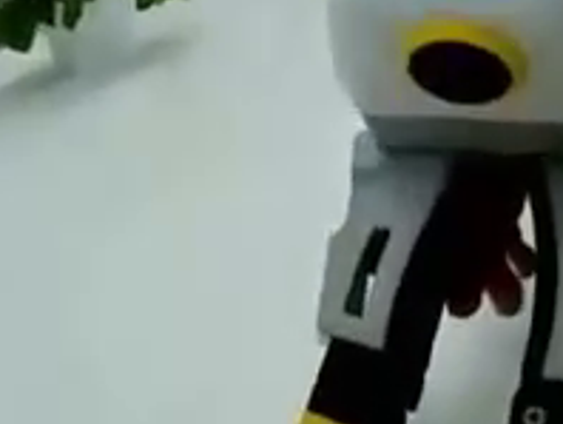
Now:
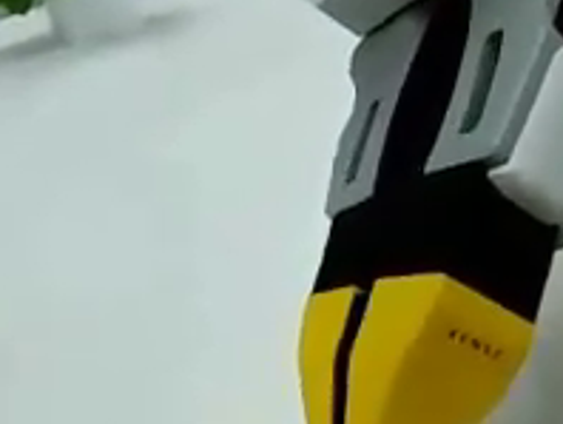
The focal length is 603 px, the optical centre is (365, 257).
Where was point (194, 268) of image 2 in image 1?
[224, 319]
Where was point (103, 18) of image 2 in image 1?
[106, 46]
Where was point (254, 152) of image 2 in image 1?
[269, 189]
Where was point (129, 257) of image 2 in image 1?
[161, 311]
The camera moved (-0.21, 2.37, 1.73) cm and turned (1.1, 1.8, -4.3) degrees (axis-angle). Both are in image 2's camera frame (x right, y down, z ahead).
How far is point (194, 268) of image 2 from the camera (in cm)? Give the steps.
In image 1: (224, 319)
Lens distortion: small
Without the rotation = (224, 319) rotated by (-1.1, -1.8, 4.3) degrees = (199, 320)
Disparity in y = 320 - 268 = 52 px
Pixels from centre = 320 - 257 = 63 px
Depth = (focal length * move down - pixels from centre * move ahead) / disparity = (603 * 2.37 - 63 * 1.73) / 52 = (1429.11 - 108.99) / 52 = 1320.12 / 52 = 25.4 cm
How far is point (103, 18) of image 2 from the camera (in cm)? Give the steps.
In image 1: (106, 46)
Lens distortion: too large to triangulate
Estimated depth ≈ 74.5 cm
